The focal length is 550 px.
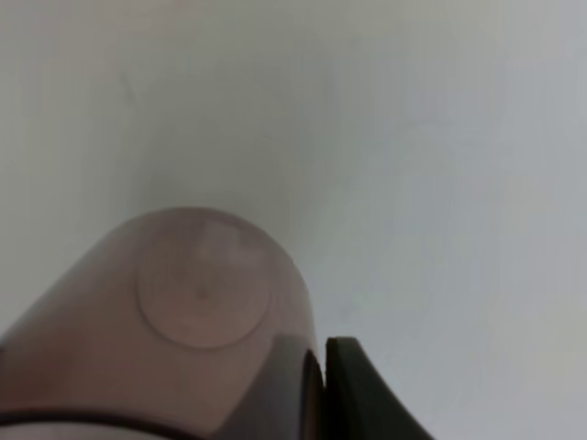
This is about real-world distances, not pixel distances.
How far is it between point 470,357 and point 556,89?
0.281ft

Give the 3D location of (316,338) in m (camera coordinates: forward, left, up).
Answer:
(0.183, -0.006, -0.038)

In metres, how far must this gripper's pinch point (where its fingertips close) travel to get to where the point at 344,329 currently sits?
0.059

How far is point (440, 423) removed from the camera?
0.187 meters

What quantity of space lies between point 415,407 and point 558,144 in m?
0.095

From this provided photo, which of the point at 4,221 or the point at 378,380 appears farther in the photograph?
the point at 4,221

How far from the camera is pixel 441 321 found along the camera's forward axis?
0.177 m

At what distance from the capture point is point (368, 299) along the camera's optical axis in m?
0.178

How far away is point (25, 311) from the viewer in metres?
0.184

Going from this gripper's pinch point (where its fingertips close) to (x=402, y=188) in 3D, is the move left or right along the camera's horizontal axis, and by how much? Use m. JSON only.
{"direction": "right", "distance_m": 0.028}

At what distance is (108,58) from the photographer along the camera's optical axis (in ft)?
0.526

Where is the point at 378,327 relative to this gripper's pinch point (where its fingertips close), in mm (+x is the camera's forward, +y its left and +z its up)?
(57, -22, -4)

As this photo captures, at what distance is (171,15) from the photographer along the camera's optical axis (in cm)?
15.5

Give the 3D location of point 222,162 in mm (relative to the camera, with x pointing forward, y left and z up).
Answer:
(168, 23, 18)

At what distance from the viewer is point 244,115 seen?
0.162 meters

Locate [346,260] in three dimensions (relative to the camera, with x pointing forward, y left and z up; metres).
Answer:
(0.175, -0.015, -0.012)

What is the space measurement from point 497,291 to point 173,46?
0.120 meters

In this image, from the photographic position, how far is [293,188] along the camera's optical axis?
0.169 metres

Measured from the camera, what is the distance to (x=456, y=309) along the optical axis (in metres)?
0.176

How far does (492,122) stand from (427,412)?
0.097 m

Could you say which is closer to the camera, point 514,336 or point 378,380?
point 378,380

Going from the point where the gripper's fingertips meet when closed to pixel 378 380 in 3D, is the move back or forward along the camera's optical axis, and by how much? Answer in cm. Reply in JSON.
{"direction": "back", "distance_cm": 2.5}

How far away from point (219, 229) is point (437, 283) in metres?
0.070

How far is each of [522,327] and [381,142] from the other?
74 millimetres
